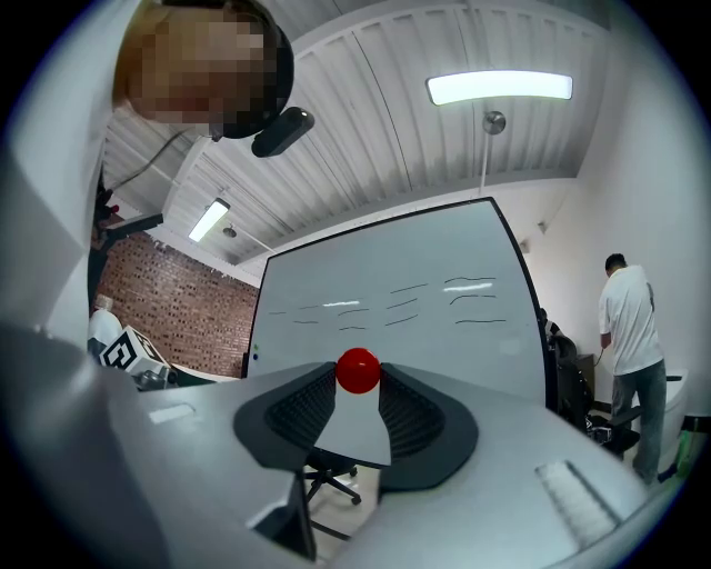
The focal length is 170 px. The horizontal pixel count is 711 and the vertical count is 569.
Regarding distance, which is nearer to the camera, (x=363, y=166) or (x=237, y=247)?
(x=363, y=166)

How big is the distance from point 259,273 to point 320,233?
7.330 feet

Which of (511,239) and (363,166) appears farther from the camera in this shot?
(363,166)

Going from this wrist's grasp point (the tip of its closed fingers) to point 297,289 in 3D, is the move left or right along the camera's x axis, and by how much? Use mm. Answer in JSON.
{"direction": "left", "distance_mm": 280}

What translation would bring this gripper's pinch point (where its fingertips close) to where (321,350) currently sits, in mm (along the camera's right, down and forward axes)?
(-128, 200, 489)

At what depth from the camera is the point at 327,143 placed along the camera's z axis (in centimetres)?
137.0

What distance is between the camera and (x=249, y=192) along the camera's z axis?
5.953 feet

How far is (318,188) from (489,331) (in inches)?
84.59

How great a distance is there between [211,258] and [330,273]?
3.507 metres

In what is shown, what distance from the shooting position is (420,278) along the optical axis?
0.539 m

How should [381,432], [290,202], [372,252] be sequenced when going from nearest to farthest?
[381,432] → [372,252] → [290,202]

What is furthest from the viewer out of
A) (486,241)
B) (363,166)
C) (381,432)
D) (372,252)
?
(363,166)

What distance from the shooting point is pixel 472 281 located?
1.506ft

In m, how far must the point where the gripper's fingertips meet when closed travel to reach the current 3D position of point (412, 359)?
0.424

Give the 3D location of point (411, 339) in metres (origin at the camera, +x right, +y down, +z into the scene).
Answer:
(0.163, 0.171, 0.480)

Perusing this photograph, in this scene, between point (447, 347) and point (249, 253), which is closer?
point (447, 347)

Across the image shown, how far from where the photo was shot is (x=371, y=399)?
456 millimetres

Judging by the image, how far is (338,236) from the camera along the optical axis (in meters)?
0.784

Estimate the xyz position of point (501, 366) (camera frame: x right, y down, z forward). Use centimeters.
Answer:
(38.5, 22.3, 33.9)

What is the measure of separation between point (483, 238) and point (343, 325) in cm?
58.1

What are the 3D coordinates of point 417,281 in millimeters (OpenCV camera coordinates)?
(198, -4, 540)

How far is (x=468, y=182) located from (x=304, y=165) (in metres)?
1.853

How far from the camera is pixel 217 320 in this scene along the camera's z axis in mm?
2685

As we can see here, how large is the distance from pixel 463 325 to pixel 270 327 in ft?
2.663

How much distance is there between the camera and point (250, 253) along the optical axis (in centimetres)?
301.2

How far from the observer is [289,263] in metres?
0.870

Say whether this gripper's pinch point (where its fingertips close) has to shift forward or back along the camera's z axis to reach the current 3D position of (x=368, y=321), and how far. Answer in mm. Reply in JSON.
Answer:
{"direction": "forward", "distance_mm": 455}
